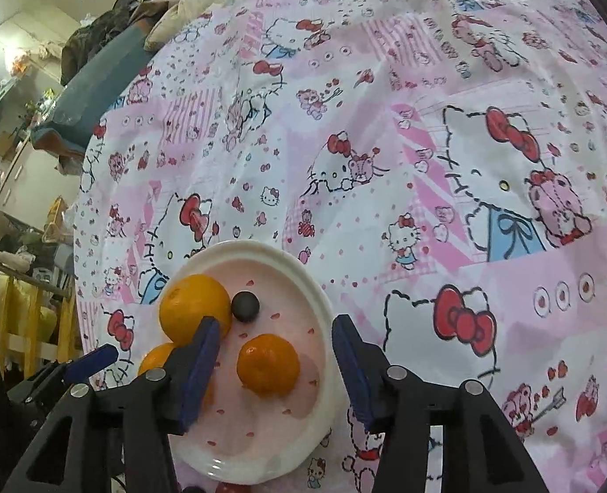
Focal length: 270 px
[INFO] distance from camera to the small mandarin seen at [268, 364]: 16 centimeters.
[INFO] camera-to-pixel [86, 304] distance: 32 centimeters.
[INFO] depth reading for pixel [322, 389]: 15 centimeters.
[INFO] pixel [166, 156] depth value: 32 centimeters.
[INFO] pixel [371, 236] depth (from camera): 19 centimeters.
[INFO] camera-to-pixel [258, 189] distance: 24 centimeters.
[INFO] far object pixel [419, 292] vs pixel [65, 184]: Pixel [65, 184].
